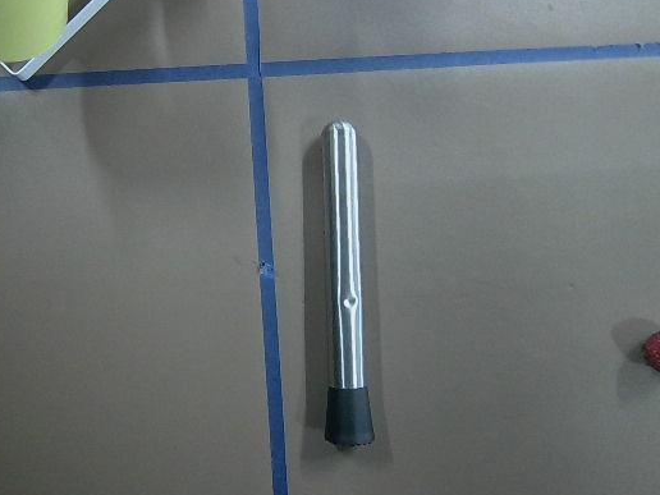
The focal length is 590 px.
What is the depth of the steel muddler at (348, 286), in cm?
37.5
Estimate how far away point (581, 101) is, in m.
0.406
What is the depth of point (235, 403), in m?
0.396
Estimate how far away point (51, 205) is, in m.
0.395
